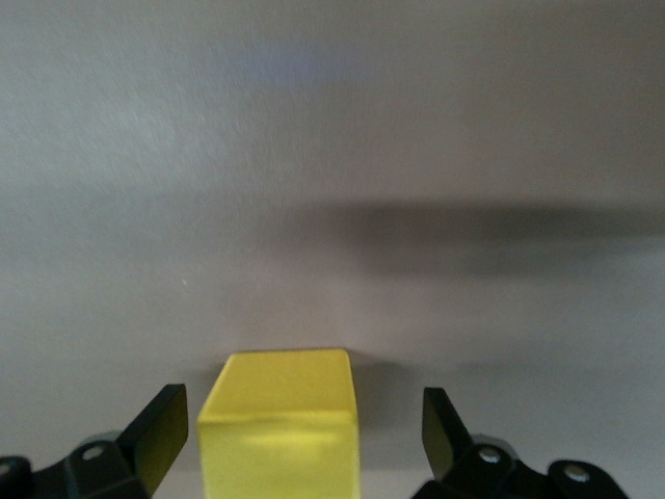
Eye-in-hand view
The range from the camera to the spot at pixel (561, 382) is 17.5 cm.
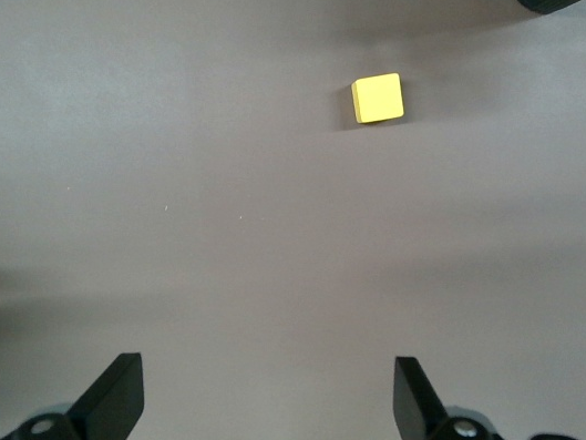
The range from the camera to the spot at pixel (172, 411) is 63.2 cm.
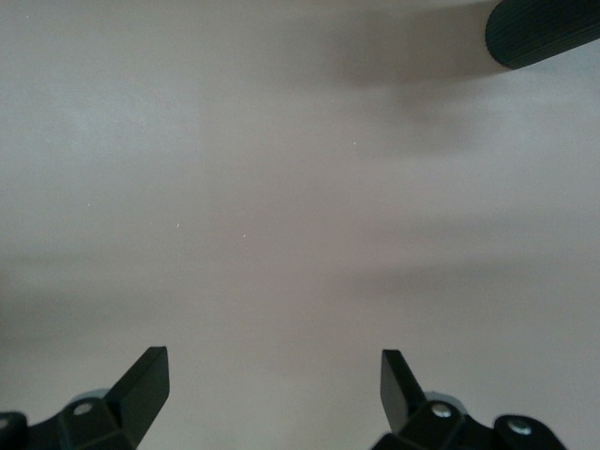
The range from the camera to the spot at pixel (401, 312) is 57.2 cm.
